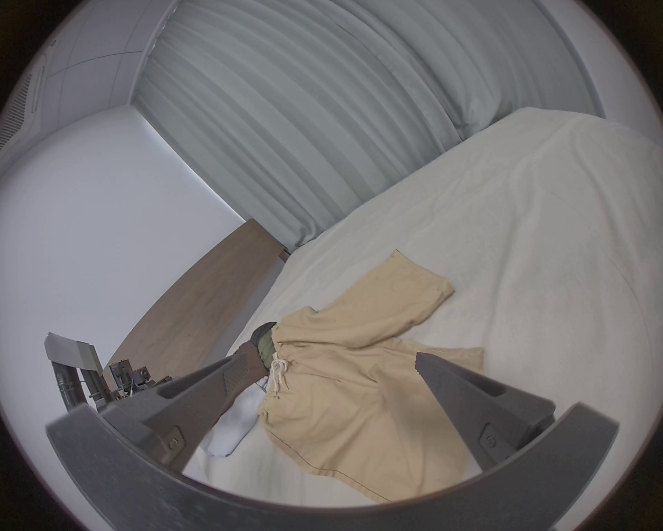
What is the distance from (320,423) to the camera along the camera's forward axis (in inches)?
9.81

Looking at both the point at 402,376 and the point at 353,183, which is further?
the point at 353,183

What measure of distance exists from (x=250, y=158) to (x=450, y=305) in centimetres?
143.3

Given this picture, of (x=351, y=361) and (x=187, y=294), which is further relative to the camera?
(x=187, y=294)

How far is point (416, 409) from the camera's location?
16.9 cm

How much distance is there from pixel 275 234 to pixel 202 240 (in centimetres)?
57.1

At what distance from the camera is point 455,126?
0.708m

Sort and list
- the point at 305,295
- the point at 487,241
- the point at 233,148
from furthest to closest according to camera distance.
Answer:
1. the point at 233,148
2. the point at 305,295
3. the point at 487,241

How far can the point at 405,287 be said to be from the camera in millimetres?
351

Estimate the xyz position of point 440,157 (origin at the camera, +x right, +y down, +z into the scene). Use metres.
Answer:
(0.598, -0.593, 0.793)

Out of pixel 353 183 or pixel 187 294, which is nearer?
pixel 187 294

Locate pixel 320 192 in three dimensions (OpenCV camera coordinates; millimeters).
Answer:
(-74, -508, 1194)

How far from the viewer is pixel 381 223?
2.310 ft

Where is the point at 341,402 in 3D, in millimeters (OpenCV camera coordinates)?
(18, 231, 258)

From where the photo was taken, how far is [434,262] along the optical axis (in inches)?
13.73

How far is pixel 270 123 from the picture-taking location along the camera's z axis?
0.917m

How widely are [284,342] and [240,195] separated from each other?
1257 millimetres

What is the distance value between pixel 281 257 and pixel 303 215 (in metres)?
0.411

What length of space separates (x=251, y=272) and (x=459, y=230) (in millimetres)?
1241

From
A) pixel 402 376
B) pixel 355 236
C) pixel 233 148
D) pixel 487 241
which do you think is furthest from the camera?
pixel 233 148

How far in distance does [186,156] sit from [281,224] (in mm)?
1051

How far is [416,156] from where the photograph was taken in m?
0.904

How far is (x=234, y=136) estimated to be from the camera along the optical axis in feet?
3.269
